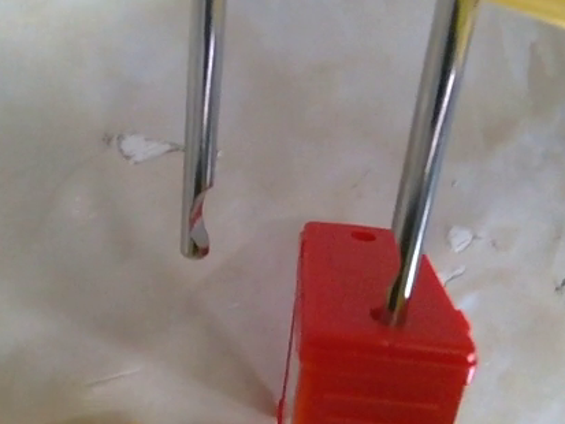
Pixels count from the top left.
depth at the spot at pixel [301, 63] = 12 centimeters
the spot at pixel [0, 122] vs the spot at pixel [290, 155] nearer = the spot at pixel [0, 122]
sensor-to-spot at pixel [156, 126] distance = 10 centimeters
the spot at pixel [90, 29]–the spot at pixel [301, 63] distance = 4 centimeters
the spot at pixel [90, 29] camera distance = 10 centimeters
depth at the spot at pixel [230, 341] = 10 centimeters
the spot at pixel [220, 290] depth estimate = 10 centimeters
